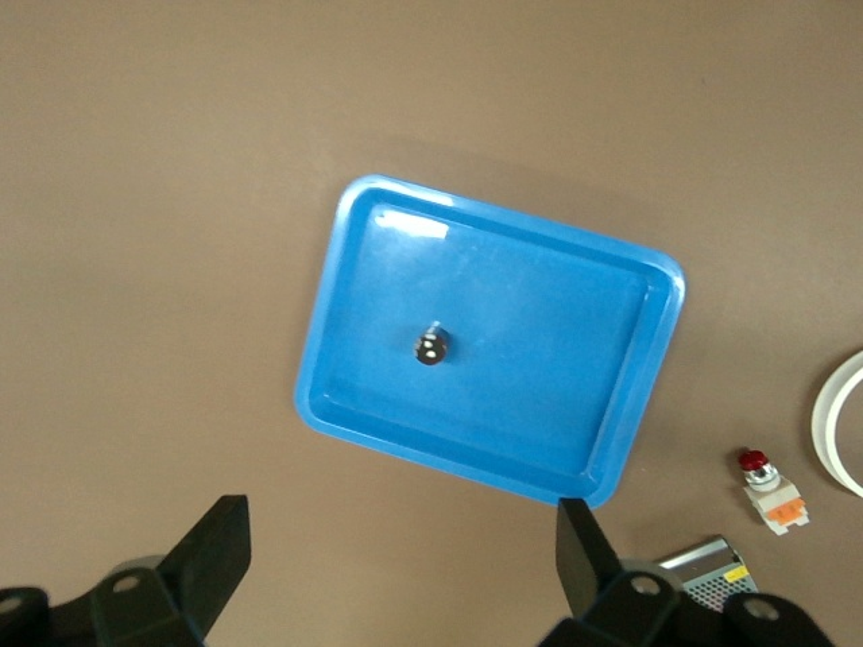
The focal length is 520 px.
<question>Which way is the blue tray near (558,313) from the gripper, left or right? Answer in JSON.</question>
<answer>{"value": "right"}</answer>
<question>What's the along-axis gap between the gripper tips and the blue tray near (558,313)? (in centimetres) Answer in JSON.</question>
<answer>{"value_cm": 36.2}</answer>
